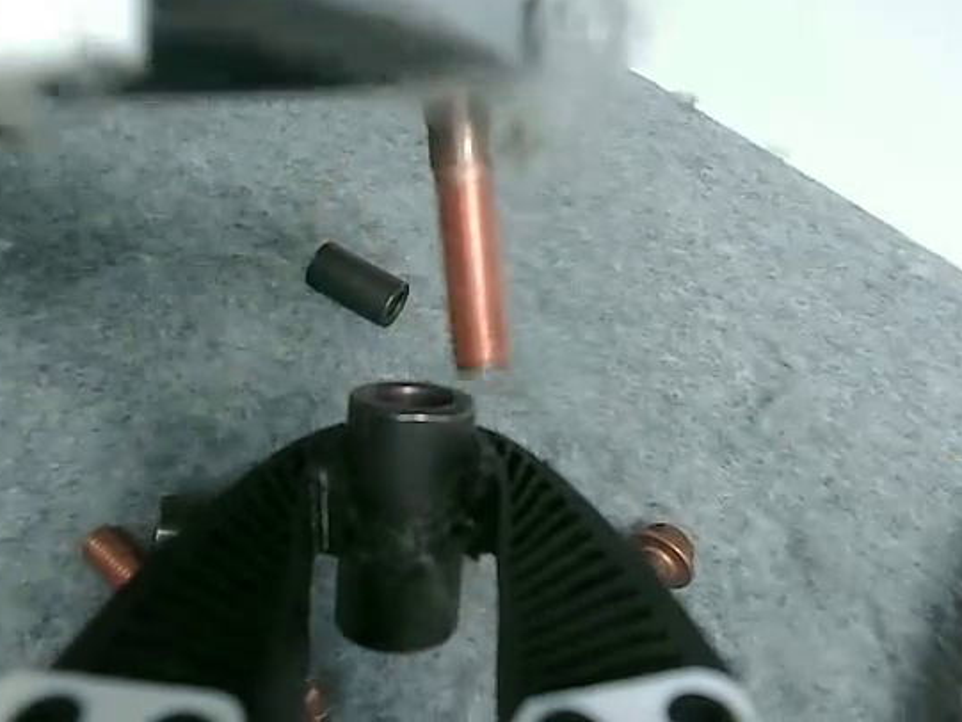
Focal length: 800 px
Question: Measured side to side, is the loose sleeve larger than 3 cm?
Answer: Nope

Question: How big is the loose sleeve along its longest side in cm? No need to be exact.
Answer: Roughly 4 cm

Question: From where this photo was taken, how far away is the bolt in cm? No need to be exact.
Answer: Roughly 12 cm

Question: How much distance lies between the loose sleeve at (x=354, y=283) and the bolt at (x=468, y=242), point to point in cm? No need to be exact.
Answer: Roughly 17 cm

